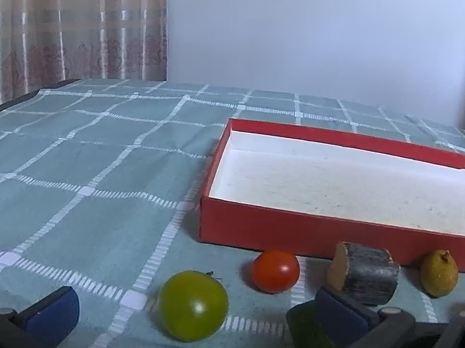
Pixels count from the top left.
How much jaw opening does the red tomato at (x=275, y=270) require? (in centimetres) 3.0 centimetres
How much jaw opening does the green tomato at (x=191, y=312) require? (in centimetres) 3.4 centimetres
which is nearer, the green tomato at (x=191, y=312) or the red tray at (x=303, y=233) the green tomato
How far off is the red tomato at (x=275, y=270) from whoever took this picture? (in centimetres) 19.3 centimetres
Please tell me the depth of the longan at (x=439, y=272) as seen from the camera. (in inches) 7.3 inches
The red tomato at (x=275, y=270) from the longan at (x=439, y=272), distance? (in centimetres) 11.0 centimetres
